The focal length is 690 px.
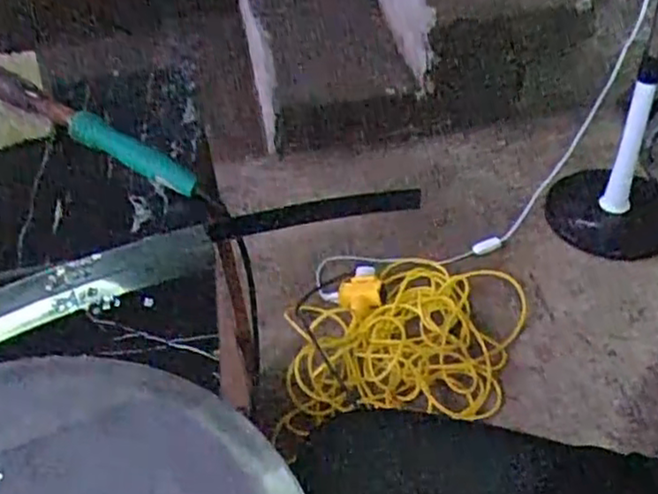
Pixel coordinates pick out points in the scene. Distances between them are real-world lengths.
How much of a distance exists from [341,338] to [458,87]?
897 millimetres

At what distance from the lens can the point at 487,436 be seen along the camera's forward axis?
1.705 feet

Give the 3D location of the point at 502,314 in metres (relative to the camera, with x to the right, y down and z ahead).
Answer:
(0.322, 0.124, 1.264)

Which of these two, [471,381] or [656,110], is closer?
[471,381]

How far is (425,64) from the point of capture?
1905 millimetres

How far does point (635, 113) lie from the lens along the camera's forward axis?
1483 mm

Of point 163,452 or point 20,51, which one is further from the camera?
point 20,51

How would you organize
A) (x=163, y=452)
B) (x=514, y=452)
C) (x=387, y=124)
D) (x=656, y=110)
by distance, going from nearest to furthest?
(x=163, y=452)
(x=514, y=452)
(x=656, y=110)
(x=387, y=124)

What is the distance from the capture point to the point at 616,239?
1.45 m

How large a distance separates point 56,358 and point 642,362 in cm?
103.5

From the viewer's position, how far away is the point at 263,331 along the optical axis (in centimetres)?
124.0

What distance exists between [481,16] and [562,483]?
1291 mm

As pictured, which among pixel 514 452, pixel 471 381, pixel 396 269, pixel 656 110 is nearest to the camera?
pixel 514 452

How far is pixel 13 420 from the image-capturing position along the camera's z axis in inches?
18.27

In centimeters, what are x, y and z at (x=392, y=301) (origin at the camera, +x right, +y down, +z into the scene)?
(12.0, 10.3, 129.6)

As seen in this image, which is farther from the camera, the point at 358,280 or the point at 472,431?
the point at 358,280

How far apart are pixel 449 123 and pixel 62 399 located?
5.314ft

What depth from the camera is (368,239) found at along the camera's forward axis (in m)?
1.42

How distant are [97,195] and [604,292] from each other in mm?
1017

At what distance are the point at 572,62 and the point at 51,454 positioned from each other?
187.2 centimetres

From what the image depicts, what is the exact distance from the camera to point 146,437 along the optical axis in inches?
18.13

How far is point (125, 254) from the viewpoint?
22.17 inches

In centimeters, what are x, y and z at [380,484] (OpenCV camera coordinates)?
(3.7, 17.2, 50.1)
